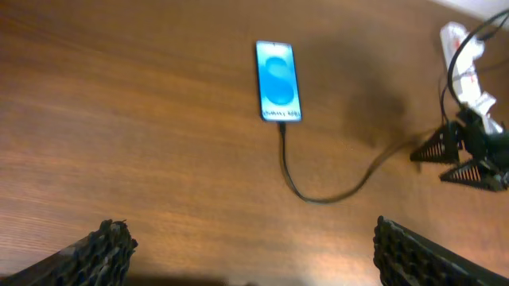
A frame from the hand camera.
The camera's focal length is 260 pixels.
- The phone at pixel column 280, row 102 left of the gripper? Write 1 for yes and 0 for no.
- 0
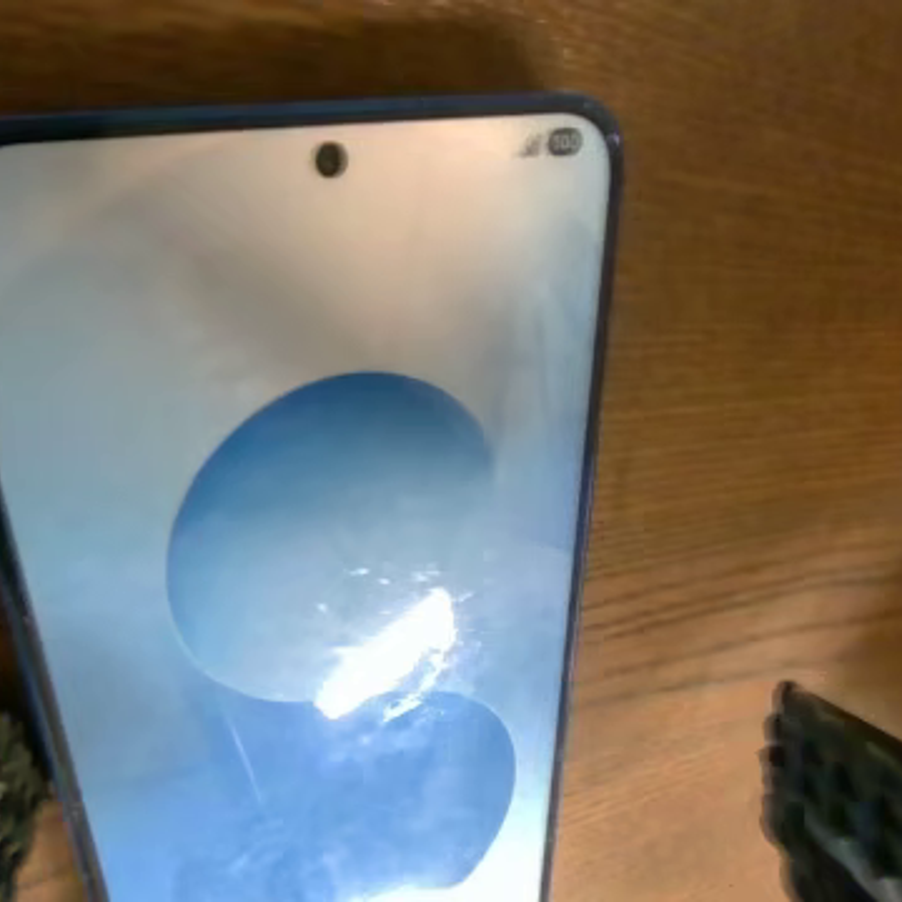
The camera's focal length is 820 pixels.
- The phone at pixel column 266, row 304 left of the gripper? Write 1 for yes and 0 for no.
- 1
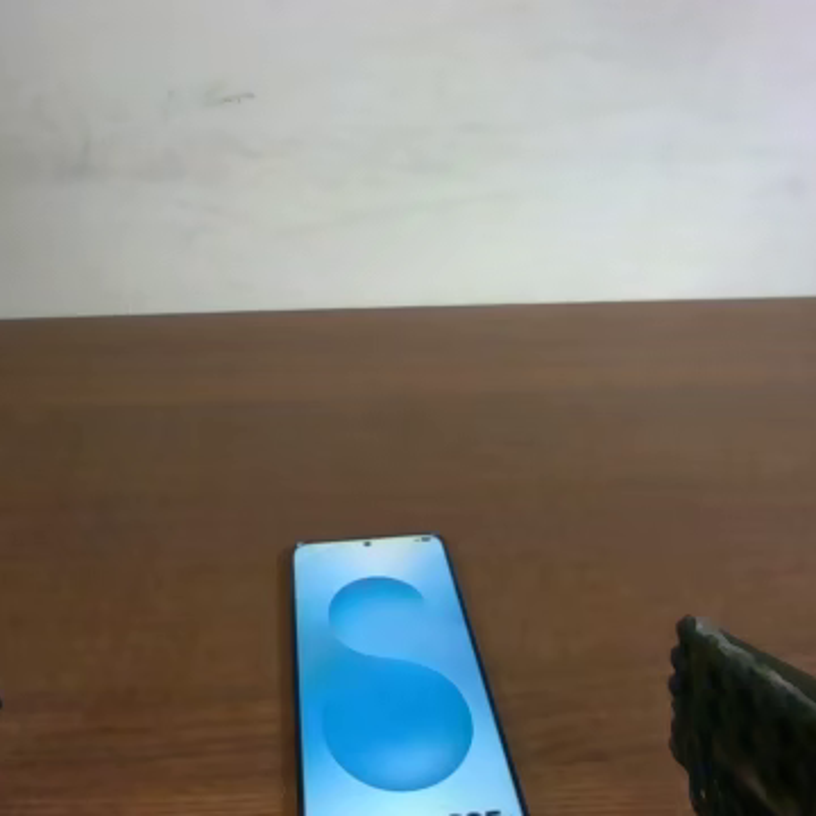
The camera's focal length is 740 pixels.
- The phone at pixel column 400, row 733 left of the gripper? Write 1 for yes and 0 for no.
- 0
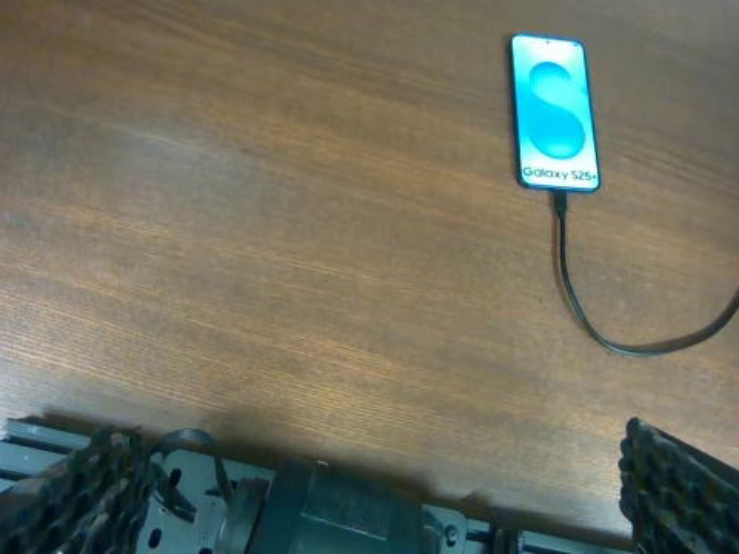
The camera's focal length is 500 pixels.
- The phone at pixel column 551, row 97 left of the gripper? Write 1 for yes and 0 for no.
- 0
